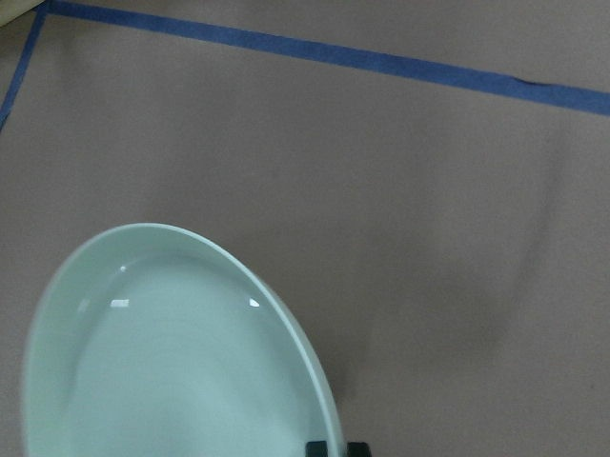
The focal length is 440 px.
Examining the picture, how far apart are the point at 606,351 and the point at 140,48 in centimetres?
28.5

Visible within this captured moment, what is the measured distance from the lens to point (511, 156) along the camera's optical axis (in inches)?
7.59

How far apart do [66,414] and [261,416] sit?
0.377 feet

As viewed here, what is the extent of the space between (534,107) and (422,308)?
10.0 centimetres

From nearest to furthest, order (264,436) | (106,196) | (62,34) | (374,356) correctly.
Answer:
1. (264,436)
2. (374,356)
3. (106,196)
4. (62,34)

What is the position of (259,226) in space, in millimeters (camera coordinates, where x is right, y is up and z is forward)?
(-23, 2, 227)

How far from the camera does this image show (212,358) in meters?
0.194

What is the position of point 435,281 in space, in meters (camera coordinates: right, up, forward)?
(0.058, -0.023, 0.197)

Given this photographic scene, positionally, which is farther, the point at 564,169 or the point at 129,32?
the point at 129,32

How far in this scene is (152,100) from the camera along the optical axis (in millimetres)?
259

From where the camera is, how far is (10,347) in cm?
27.2

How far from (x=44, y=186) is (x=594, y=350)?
307mm

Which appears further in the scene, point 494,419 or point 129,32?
point 129,32

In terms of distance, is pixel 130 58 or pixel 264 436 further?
pixel 130 58

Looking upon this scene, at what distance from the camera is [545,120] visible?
19.0cm

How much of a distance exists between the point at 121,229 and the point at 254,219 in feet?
0.209

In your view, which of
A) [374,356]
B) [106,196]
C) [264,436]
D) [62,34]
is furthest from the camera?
[62,34]

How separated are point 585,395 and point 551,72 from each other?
135 mm

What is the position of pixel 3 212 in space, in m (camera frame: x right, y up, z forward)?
(-0.196, 0.011, 0.287)

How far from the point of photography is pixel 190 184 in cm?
24.4

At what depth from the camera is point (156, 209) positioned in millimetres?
249

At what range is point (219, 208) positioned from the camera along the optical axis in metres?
0.236

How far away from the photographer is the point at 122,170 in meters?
0.260
